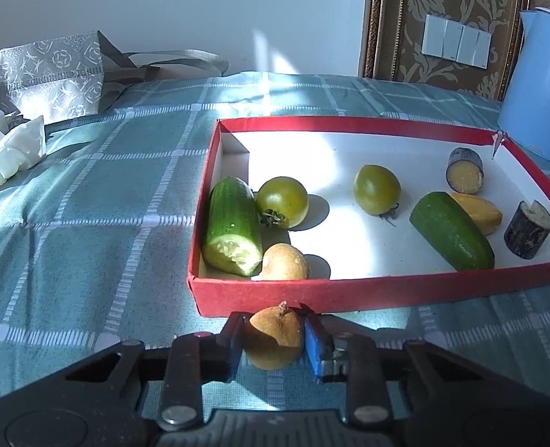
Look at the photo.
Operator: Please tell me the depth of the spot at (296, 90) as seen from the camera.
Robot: Approx. 450 millimeters.
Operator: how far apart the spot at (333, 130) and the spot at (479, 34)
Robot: Approx. 543 millimeters.
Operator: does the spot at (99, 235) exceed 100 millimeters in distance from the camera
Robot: Yep.
